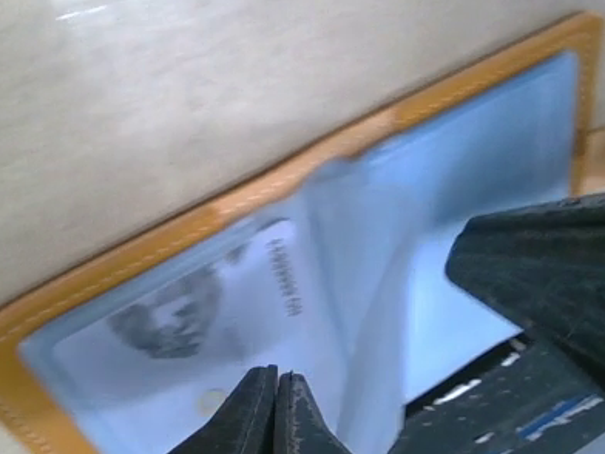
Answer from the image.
[request] What's the range from the camera to point [571, 186]? Say it as you would aloud.
[reply] Seven inches.
[request] Need depth of point [431, 323] from the camera. Say it as you would aloud.
[reply] Seven inches.
[request] Work out how far point [164, 122] is from the camera's viewpoint. Say it as you would aloud.
[reply] Five inches.
[request] What's nearer the camera in this picture, point [101, 431] or point [179, 88]?
[reply] Point [179, 88].
[request] Answer this for the image: point [192, 196] closer to the camera than point [127, 48]? Return a boolean.
[reply] False
